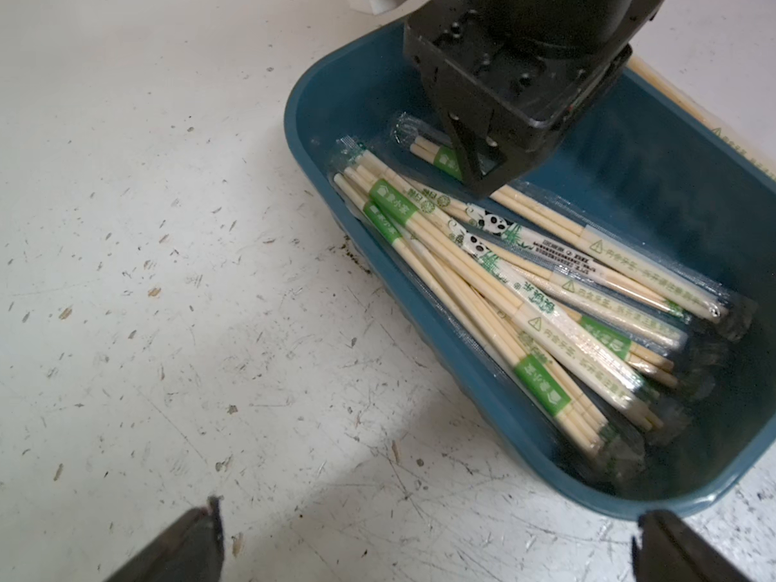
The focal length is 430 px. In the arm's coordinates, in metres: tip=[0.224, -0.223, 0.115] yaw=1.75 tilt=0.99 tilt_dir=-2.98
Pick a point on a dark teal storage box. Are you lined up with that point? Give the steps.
Dark teal storage box: at (640, 165)
Going straight down, the gripper lands at: (424, 538)
Gap right in the picture ≈ 0.122 m
Gap up in the picture ≈ 0.174 m
Picture right, in the arm's axes = (cos(yaw), sin(yaw)) = (cos(1.75), sin(1.75)) = (-0.178, 0.984)
Picture up, in the arm's axes = (-sin(yaw), cos(yaw)) = (-0.984, -0.178)
Move = gap right × picture right + gap up × picture up = 0.122 × (-0.178, 0.984) + 0.174 × (-0.984, -0.178) = (-0.193, 0.089) m
Goal = tip + move = (0.224, -0.223) + (-0.193, 0.089) = (0.031, -0.134) m
Distance to move = √((-0.193)² + 0.089²) = 0.213 m
Lined up (within 0.02 m)? 0.213 ≥ 0.02, so no
